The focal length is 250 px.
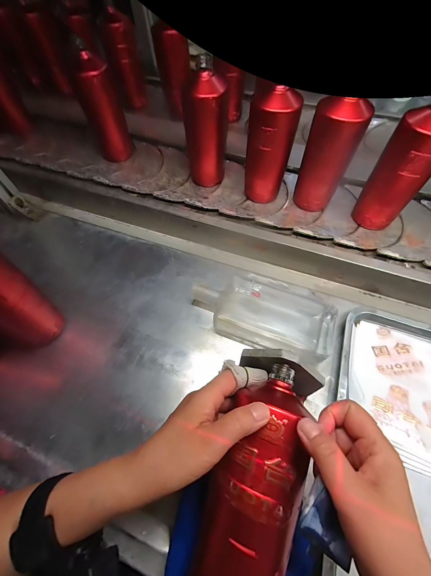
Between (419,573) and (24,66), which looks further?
(24,66)

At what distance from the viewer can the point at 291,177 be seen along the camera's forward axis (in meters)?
0.566

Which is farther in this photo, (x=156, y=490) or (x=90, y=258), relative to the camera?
(x=90, y=258)

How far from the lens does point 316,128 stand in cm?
40.6

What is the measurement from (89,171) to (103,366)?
1.686 feet

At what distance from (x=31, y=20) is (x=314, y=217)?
41.25 inches

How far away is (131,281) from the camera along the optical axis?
47.6cm

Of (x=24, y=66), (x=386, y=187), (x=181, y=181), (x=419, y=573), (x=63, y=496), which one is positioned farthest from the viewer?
(x=24, y=66)

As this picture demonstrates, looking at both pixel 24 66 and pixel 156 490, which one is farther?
pixel 24 66

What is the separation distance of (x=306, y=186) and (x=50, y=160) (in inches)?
27.00

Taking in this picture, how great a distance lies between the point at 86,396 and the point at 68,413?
0.029m

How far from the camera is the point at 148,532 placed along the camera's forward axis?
0.930ft

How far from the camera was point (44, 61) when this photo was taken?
2.684 ft

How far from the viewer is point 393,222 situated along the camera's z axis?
49.8 centimetres

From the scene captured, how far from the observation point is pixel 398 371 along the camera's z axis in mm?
372

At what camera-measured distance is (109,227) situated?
60.8cm

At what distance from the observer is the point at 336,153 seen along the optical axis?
16.66 inches

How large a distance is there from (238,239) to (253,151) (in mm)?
159

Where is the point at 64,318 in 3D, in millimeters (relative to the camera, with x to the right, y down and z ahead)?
(-259, 52, 426)

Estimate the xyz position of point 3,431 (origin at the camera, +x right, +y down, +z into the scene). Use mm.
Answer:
(-287, 193, 337)

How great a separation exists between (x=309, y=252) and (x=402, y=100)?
1.978ft

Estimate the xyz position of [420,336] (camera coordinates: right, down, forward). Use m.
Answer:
(0.326, 0.077, 0.396)

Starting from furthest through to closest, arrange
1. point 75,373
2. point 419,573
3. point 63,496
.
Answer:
point 75,373 > point 63,496 > point 419,573
